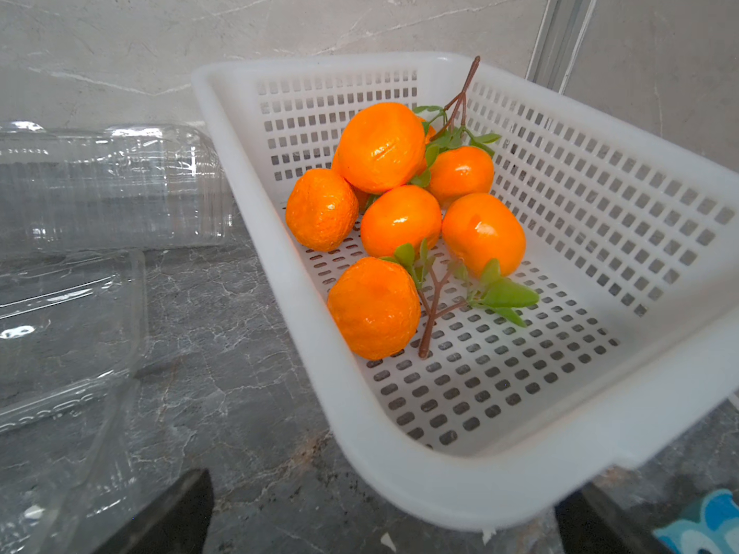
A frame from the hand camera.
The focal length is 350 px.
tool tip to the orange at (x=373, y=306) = 0.103 meters.
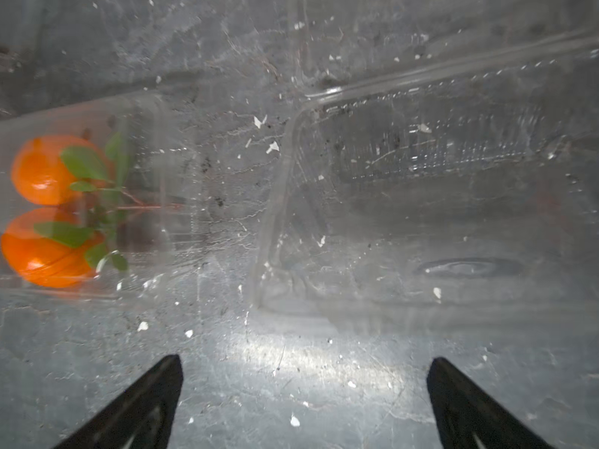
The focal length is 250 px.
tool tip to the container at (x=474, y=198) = 0.143 meters.
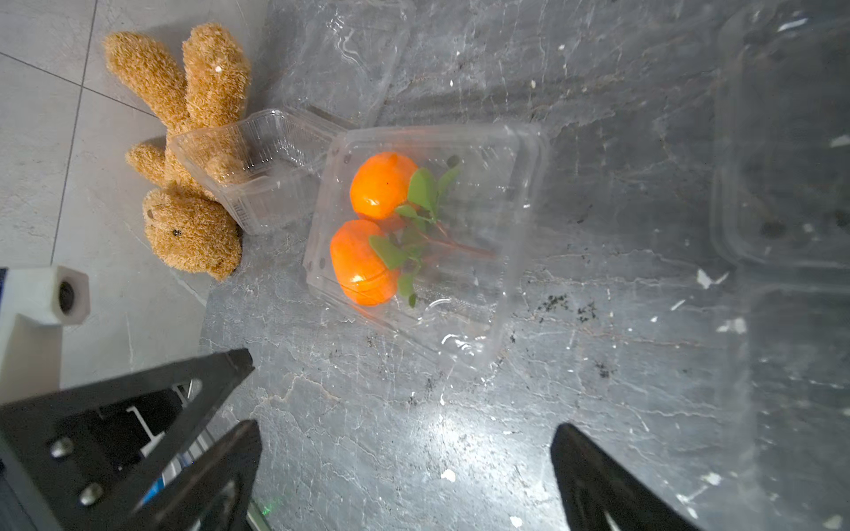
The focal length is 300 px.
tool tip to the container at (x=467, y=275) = 0.153 meters.
